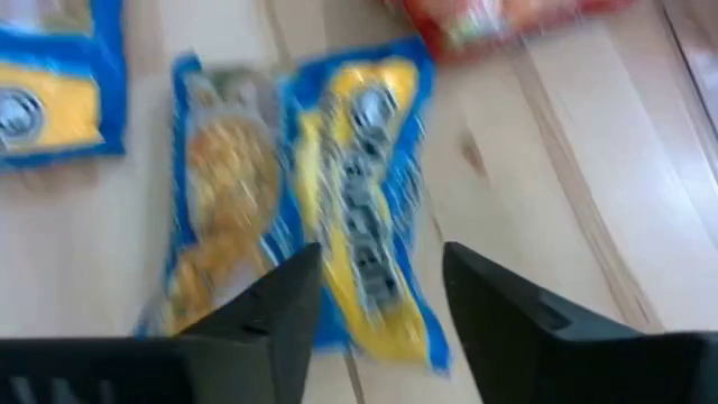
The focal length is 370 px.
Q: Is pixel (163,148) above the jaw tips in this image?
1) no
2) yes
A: 2) yes
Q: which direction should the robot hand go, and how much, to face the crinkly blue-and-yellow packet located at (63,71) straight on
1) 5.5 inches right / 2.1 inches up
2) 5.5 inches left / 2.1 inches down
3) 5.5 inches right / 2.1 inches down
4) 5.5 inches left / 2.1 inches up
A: 4) 5.5 inches left / 2.1 inches up
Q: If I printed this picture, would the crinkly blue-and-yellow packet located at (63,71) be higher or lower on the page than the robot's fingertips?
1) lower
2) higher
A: 2) higher
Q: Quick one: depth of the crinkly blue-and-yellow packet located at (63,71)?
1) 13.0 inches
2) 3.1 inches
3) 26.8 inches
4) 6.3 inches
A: 4) 6.3 inches
